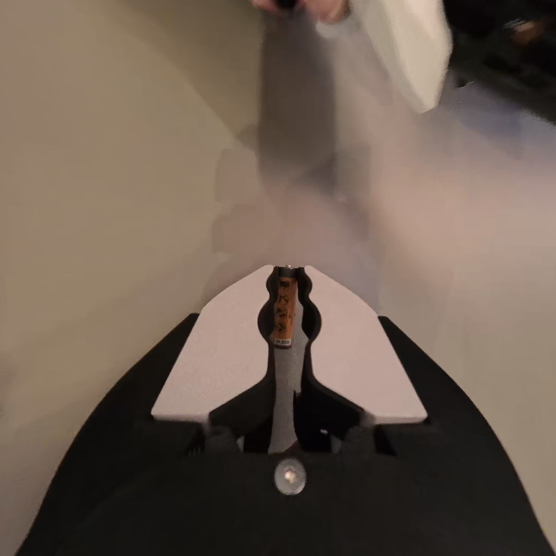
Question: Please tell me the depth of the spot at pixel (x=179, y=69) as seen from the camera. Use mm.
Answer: That's 175 millimeters.

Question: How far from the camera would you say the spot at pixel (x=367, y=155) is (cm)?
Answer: It's about 17.9 centimeters away.

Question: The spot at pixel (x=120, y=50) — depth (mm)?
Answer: Depth: 173 millimeters.

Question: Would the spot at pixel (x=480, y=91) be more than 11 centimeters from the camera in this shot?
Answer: yes

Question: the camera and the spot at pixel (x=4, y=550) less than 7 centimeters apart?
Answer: no

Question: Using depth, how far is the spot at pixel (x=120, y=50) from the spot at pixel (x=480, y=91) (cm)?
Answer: I'd say 23.9 centimeters.

